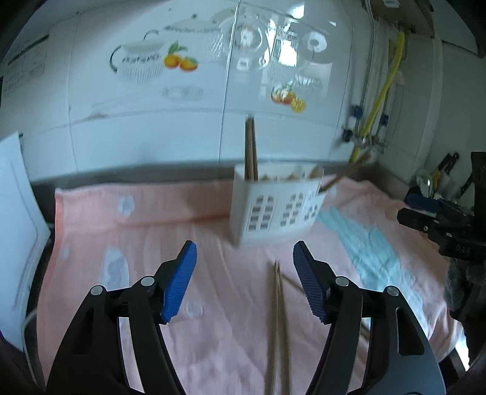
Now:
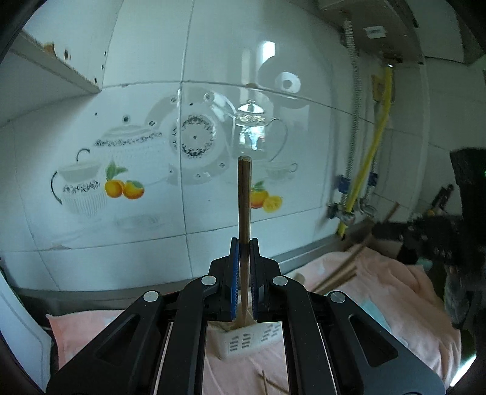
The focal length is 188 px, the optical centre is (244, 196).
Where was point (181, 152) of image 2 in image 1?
[233, 45]
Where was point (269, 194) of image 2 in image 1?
[296, 96]
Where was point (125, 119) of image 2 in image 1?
[194, 16]
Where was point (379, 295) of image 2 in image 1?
[386, 228]
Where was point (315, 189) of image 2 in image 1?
[333, 108]
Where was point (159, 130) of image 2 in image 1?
[220, 27]
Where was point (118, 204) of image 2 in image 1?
[172, 75]
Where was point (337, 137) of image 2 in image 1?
[354, 73]
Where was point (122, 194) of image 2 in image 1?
[178, 67]
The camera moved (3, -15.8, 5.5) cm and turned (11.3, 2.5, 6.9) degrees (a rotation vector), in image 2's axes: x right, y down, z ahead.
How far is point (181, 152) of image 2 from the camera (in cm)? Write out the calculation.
Match in image 1: (233, 45)
Lens distortion: too large to triangulate
Estimated depth ≈ 26.5 cm
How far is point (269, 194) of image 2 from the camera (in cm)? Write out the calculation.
Match in image 1: (296, 96)
Lens distortion: too large to triangulate
Estimated depth ≈ 36.3 cm
